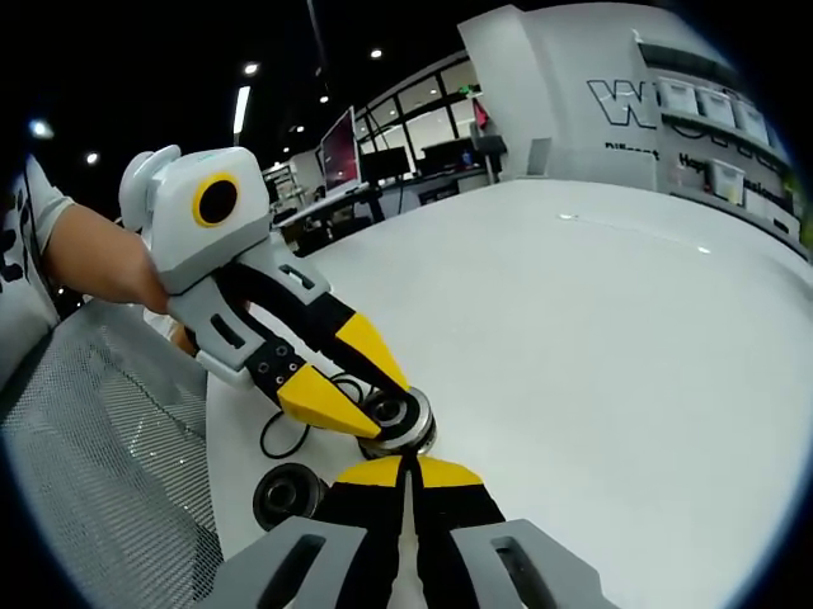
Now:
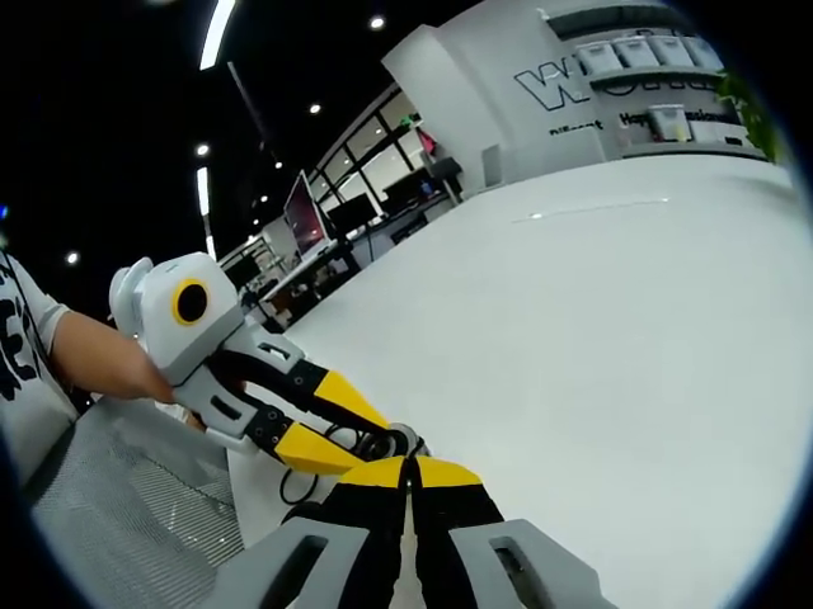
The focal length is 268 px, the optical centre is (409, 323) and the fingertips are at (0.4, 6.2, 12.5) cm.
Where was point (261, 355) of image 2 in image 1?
[281, 279]
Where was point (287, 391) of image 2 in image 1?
[303, 325]
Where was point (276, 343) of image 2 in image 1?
[300, 268]
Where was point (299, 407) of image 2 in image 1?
[309, 346]
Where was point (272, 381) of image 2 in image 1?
[288, 310]
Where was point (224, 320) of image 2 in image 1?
[248, 230]
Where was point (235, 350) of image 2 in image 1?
[252, 267]
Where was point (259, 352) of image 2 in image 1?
[280, 274]
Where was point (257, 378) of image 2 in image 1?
[268, 303]
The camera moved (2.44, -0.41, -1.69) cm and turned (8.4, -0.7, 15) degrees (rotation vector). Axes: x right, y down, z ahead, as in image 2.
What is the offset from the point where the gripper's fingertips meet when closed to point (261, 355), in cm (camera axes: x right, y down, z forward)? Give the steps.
In image 1: (281, 279)
Lens distortion: too large to triangulate
Depth by eye ≈ 15.0 cm
Right of the camera ≈ -9.4 cm
Down from the camera ≈ 2.1 cm
Offset = (right, down, depth) - fingertips = (-9.4, 2.1, 15.0) - (0.4, 6.2, 12.5) = (-9.8, -4.1, 2.5) cm
Between the fingers? no
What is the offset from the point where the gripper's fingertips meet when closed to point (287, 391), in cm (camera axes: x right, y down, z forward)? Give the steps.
In image 1: (303, 325)
Lens distortion: too large to triangulate
Depth by eye ≈ 15.0 cm
Right of the camera ≈ -7.6 cm
Down from the camera ≈ 4.2 cm
Offset = (right, down, depth) - fingertips = (-7.6, 4.2, 15.0) - (0.4, 6.2, 12.5) = (-8.0, -2.0, 2.5) cm
Between the fingers? no
